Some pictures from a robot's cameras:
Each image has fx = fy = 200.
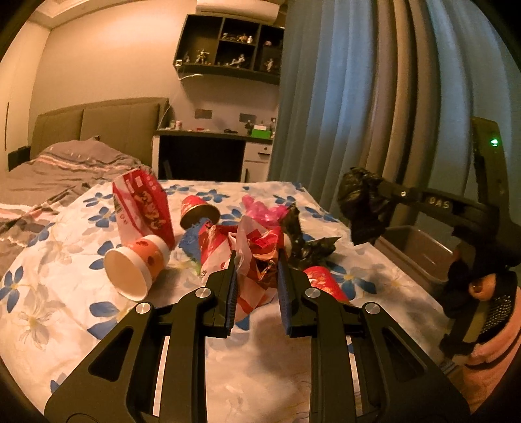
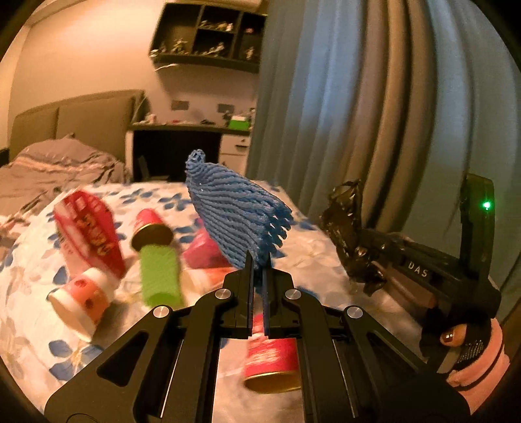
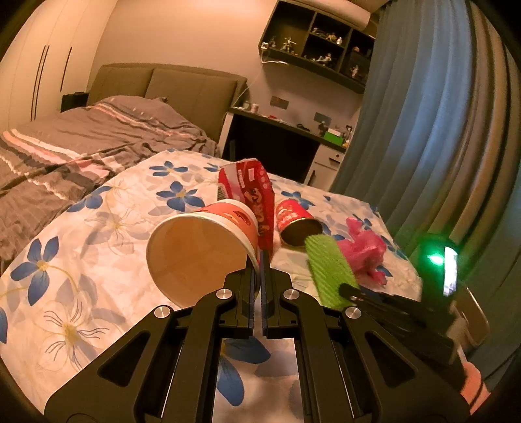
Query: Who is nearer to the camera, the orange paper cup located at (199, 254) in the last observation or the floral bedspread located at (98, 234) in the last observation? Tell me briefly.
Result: The orange paper cup is closer.
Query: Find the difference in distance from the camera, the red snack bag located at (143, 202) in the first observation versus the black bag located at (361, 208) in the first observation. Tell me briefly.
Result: That's about 8.2 cm.
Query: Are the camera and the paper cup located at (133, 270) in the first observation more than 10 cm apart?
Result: Yes.
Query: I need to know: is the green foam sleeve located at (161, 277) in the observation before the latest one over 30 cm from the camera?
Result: No.
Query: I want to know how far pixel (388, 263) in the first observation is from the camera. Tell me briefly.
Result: Approximately 35.4 cm.
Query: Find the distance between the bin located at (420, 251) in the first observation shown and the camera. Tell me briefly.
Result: Approximately 45.5 cm.
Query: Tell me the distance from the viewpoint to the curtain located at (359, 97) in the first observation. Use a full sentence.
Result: The curtain located at (359, 97) in the first observation sits about 61.0 cm away.
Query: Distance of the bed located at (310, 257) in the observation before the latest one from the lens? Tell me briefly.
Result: Depth: 39.3 cm.
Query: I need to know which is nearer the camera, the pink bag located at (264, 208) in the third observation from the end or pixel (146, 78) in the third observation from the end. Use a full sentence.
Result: The pink bag located at (264, 208) in the third observation from the end is the nearer one.
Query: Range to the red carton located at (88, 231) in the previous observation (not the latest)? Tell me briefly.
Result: It's roughly 21.7 cm from the lens.
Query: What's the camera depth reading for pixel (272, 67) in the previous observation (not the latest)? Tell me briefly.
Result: Close to 108.3 cm.
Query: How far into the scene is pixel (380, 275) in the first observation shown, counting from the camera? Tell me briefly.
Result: Somewhere near 32.4 cm.
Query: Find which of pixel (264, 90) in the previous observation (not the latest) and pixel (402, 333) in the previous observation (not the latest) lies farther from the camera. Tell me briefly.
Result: Probably pixel (264, 90) in the previous observation (not the latest).
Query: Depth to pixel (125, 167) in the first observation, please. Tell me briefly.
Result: I'd estimate 122.3 cm.
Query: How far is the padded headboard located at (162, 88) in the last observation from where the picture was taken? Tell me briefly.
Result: Depth: 147.2 cm.
